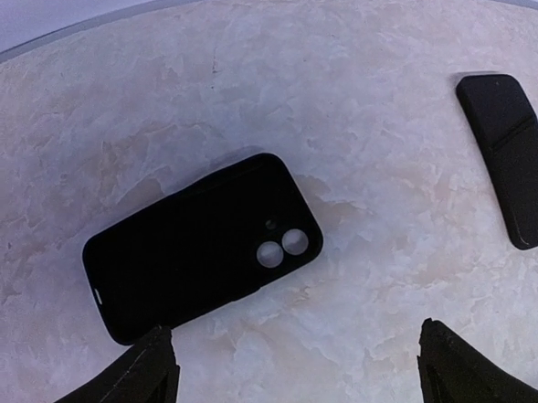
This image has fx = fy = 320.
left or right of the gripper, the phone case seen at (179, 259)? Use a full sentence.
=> Relative to the end effector, the phone case seen at (179, 259) falls on the left.
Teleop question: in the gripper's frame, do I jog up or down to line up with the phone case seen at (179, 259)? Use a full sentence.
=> To aim directly at the phone case seen at (179, 259), the end effector must shift, in its own frame, down.
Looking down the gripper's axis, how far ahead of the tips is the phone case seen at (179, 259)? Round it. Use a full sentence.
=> Only counting the approach direction, the phone case seen at (179, 259) is forward of the fingertip plane by 0.09 meters.
